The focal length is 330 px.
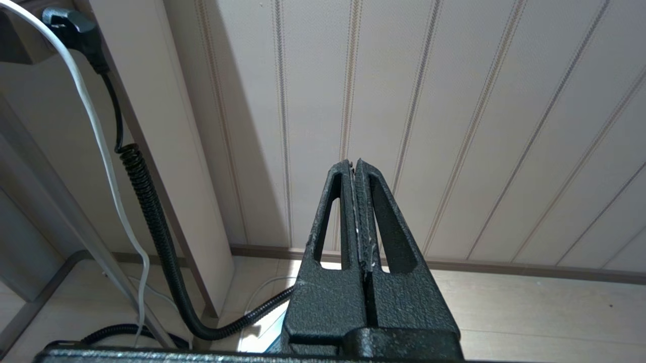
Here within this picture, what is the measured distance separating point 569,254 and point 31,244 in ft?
4.207

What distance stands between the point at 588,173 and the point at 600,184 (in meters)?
0.042

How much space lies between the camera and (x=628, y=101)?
1.647 feet

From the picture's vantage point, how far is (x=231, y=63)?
55.2 cm

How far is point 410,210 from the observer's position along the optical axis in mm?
714

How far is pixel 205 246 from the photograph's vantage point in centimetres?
67.3

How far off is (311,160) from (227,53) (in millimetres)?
251

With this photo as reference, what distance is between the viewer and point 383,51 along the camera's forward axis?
50.7cm

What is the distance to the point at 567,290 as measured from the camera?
824 millimetres

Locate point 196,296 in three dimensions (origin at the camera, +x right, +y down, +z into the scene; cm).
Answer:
(-31.0, 27.9, 78.2)

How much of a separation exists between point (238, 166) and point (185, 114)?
0.165m

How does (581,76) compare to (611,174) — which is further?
(611,174)

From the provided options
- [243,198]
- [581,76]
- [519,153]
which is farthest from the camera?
[243,198]

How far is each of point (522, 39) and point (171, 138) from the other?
0.555 meters

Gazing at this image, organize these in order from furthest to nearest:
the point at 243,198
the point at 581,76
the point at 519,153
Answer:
1. the point at 243,198
2. the point at 519,153
3. the point at 581,76

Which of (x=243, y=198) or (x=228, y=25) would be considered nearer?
(x=228, y=25)

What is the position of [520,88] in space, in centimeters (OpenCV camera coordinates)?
(31.5, -14.8, 51.3)

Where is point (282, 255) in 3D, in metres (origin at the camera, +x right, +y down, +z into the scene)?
(-0.113, 0.203, 0.883)

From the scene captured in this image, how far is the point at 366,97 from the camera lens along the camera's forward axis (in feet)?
1.834

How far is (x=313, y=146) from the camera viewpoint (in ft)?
2.092

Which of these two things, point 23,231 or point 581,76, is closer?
point 581,76

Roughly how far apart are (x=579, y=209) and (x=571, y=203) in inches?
1.04

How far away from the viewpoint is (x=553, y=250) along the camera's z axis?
731 millimetres
